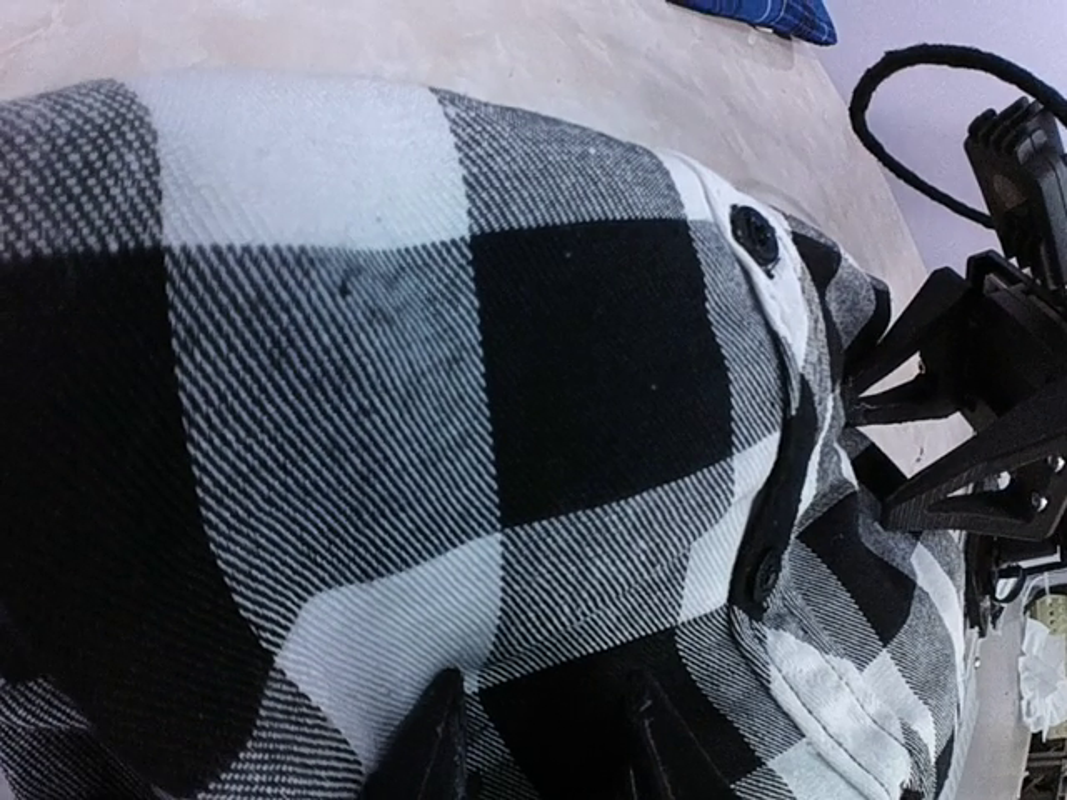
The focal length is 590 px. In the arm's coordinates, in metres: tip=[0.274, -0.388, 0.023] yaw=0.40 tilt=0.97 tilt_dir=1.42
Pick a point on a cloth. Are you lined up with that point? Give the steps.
Cloth: at (402, 384)
Where the gripper would land if lowered straight down: (542, 692)
Gap right in the image ≈ -0.039 m
Gap up in the image ≈ 0.041 m
Image right, in the arm's axes = (cos(yaw), sin(yaw)) = (cos(0.40), sin(0.40)) = (0.921, 0.389)
Image up, in the arm's axes = (-sin(yaw), cos(yaw)) = (-0.389, 0.921)
Move = gap right × image right + gap up × image up = -0.039 × (0.921, 0.389) + 0.041 × (-0.389, 0.921) = (-0.052, 0.023) m
Goal = tip + move = (0.274, -0.388) + (-0.052, 0.023) = (0.222, -0.365) m
Distance to move = √((-0.052)² + 0.023²) = 0.057 m
Lined up (within 0.02 m)? 0.057 ≥ 0.02, so no
